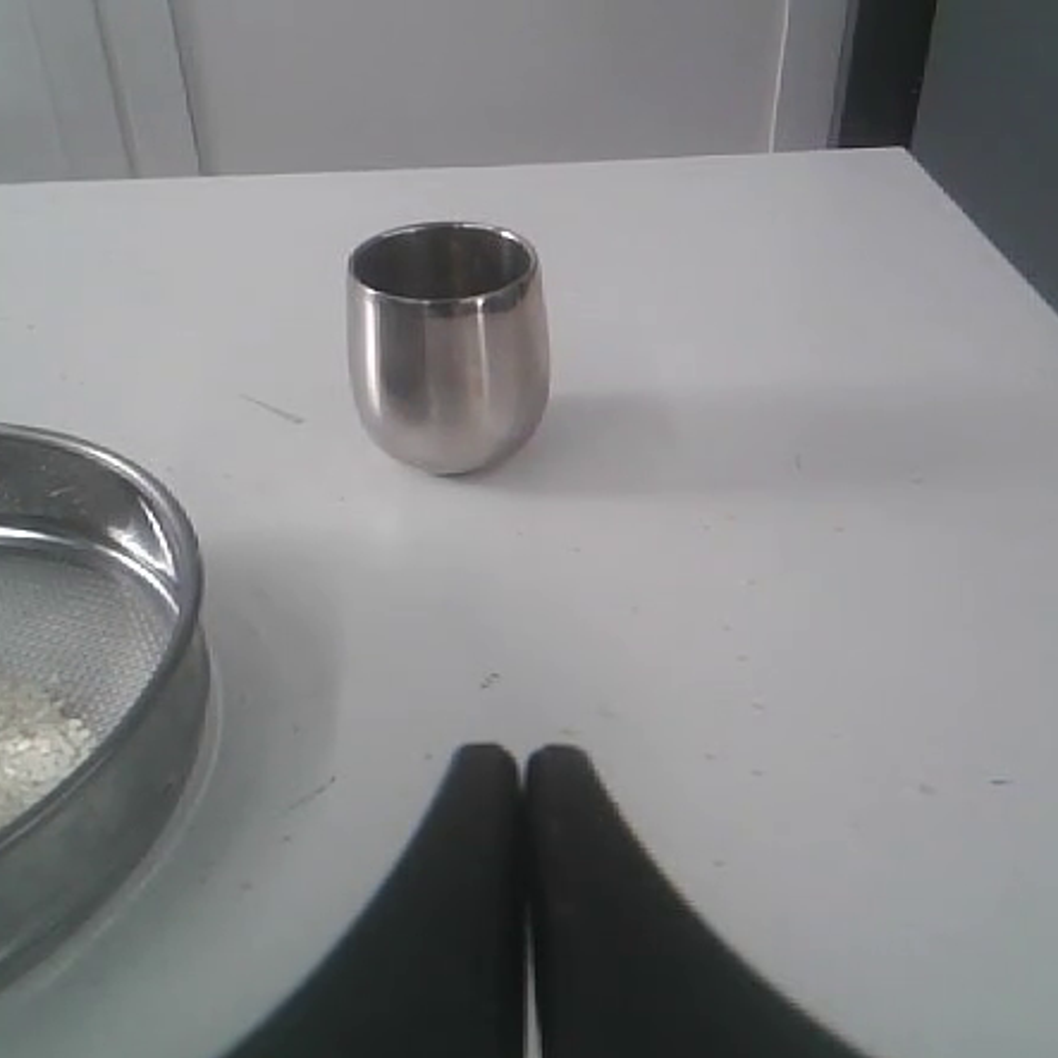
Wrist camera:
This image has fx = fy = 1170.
The breadth of the cup is about 0.071 meters.
The camera is separated from the cup by 0.397 meters.
